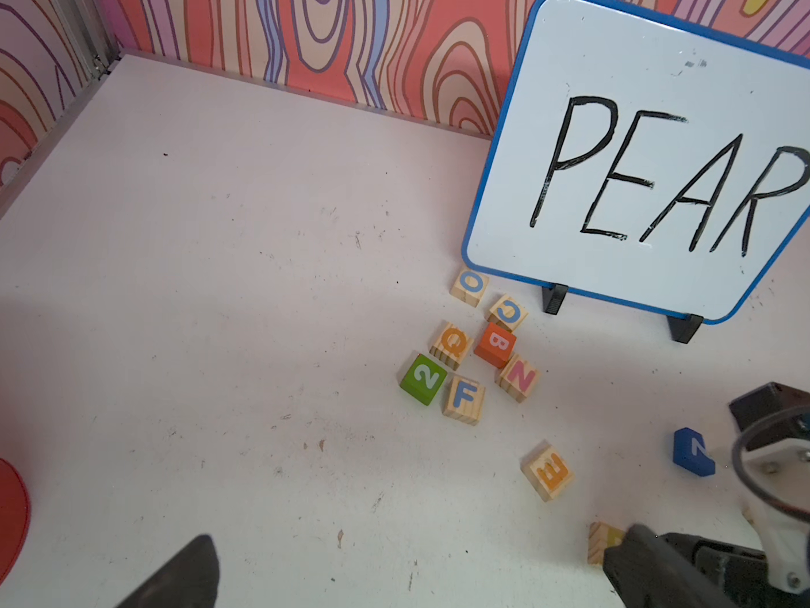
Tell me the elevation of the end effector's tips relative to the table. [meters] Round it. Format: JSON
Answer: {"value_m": 0.20}
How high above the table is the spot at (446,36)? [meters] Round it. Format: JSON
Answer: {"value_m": 0.08}
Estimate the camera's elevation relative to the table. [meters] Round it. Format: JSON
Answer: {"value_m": 0.31}
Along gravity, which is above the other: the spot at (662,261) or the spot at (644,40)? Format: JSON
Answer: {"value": "spot at (644,40)"}
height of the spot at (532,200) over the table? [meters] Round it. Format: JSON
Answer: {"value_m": 0.08}
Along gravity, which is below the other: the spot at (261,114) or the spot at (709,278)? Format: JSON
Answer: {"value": "spot at (261,114)"}
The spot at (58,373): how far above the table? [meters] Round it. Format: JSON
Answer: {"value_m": 0.00}
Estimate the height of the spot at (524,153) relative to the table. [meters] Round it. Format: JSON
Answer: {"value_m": 0.11}
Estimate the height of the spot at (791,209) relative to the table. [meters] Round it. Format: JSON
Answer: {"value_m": 0.13}
